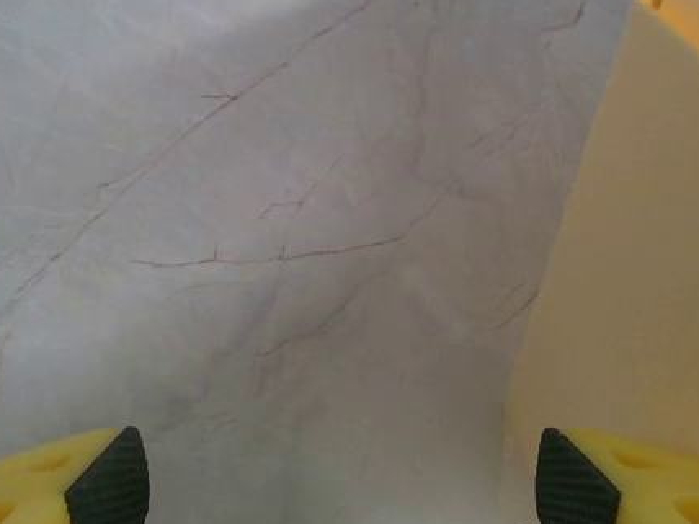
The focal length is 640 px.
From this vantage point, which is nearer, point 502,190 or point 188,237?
point 188,237

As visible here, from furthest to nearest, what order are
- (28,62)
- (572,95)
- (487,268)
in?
(572,95)
(487,268)
(28,62)

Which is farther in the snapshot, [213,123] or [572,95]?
[572,95]

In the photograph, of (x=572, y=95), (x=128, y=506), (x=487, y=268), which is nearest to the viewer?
(x=128, y=506)

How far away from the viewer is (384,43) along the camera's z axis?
169mm

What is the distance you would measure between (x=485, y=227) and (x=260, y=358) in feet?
0.222

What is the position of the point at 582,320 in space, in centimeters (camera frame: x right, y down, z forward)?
(4.0, 1.0, 11.1)

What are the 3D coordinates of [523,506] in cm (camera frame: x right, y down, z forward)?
(3.8, 5.3, 14.3)

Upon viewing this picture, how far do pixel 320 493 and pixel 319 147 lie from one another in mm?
76

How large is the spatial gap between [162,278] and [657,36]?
9.6 centimetres

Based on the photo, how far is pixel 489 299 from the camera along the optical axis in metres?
0.157

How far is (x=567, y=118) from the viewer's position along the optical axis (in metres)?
0.188

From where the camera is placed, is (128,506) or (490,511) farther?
(490,511)

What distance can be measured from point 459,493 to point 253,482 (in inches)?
1.76

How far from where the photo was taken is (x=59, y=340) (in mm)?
117

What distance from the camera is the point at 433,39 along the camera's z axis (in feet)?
0.580

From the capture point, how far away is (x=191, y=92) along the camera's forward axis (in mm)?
143

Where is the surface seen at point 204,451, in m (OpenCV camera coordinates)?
(-0.027, 0.035, 0.121)

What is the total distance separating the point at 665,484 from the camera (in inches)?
2.89

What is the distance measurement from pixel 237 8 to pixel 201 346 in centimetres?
8.4

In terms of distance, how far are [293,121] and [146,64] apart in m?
0.036

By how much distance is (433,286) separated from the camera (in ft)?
0.498

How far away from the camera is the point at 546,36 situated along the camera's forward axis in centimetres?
19.6
